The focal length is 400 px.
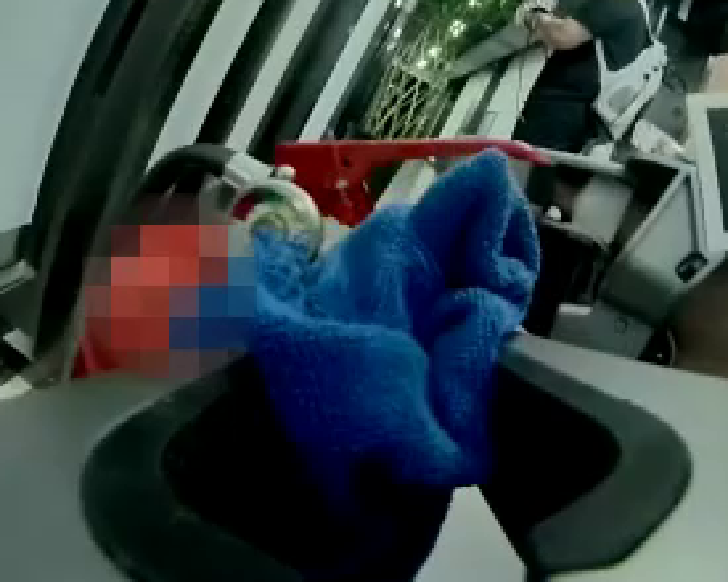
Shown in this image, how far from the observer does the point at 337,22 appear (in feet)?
3.27

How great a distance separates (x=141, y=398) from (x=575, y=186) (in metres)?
0.18

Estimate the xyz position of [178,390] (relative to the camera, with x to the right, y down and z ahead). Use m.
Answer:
(-0.036, 0.021, 0.080)

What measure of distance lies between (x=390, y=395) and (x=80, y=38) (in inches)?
15.33

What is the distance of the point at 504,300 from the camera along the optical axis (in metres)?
0.10

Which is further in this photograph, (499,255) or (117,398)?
(499,255)

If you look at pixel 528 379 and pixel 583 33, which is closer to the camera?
pixel 528 379

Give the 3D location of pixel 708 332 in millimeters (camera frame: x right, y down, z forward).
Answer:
(146, 29, 148)

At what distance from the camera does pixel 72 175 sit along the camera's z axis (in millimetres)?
341

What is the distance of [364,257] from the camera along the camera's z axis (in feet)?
0.33

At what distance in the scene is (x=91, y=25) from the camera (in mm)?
262

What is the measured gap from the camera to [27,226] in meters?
0.36

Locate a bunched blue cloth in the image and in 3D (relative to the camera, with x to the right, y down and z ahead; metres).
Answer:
(422, 300), at (0.014, 0.003, 0.102)

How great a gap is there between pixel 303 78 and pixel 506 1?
3.935ft

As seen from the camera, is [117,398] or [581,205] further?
[581,205]

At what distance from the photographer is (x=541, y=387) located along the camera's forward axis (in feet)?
0.27

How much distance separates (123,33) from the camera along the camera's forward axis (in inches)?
11.06

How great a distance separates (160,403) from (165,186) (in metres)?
0.12

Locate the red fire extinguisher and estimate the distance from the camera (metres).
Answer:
(361,165), 0.147 metres
